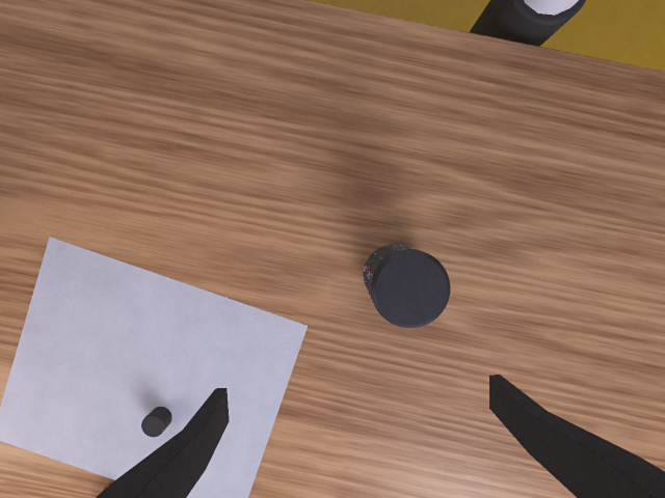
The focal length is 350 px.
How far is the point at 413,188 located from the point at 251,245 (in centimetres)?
21.0

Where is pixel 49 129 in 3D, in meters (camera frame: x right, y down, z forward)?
(-0.347, -0.147, 0.428)

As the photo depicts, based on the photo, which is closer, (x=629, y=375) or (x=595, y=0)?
(x=629, y=375)

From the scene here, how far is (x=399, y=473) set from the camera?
44.7cm

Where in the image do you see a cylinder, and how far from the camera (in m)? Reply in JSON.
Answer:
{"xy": [156, 421], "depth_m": 0.425}

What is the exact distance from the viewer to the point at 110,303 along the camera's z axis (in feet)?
1.44

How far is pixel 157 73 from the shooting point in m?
0.42

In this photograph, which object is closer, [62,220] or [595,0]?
[62,220]

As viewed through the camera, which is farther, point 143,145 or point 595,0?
point 595,0

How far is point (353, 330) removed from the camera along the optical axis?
436mm

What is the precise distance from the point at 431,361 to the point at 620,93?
39.1 centimetres

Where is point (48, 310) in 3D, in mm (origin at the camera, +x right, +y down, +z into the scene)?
(-360, 78, 442)

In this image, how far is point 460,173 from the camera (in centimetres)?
42.2

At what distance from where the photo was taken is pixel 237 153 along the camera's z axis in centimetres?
42.5

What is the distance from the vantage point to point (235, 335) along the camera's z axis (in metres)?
0.44

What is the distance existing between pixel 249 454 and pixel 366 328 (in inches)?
8.79

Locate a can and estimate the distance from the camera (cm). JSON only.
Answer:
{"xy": [406, 285], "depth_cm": 32.1}

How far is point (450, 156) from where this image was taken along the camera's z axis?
0.42 meters
